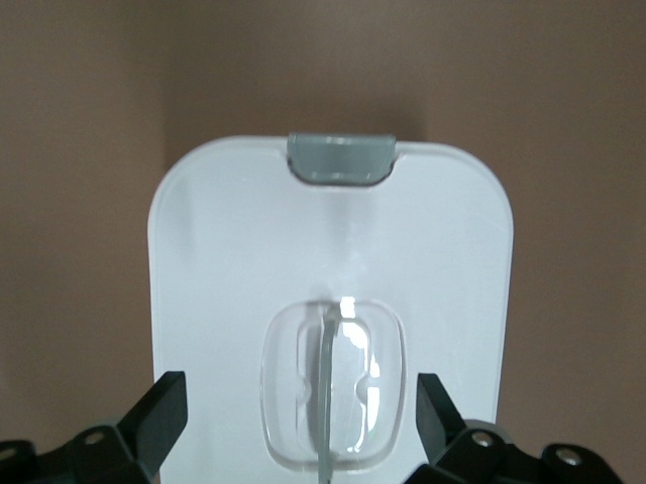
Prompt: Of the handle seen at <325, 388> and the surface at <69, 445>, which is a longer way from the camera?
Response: The handle seen at <325, 388>, it's more distant.

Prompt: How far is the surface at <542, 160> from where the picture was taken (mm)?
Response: 402 mm or so.

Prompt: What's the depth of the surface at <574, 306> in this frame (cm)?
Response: Approximately 42.8 cm.

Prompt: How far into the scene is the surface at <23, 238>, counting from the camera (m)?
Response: Depth: 0.392 m.

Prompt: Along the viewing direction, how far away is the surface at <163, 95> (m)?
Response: Somewhere near 0.377 m.

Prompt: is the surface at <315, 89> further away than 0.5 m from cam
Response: no

